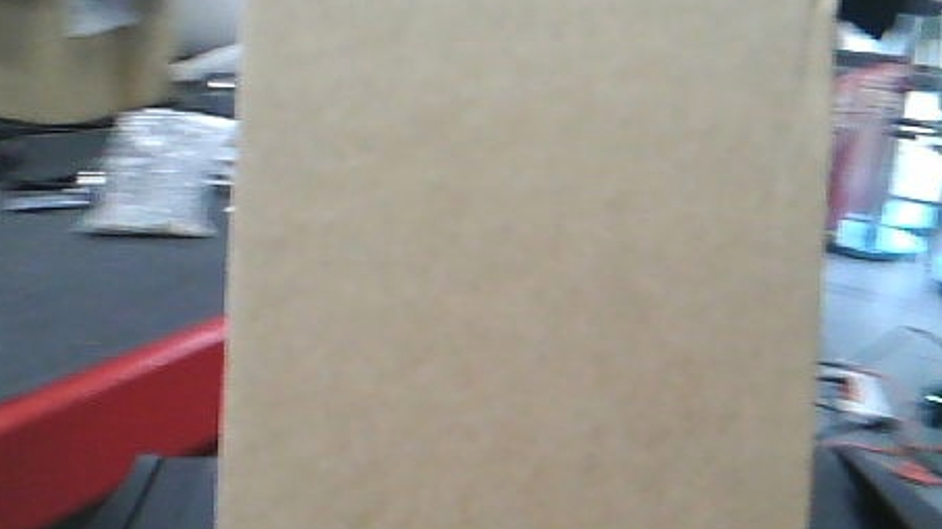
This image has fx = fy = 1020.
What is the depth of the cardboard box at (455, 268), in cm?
8.1
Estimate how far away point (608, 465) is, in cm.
8.1
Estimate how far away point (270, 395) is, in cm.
8.2
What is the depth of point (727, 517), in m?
0.081
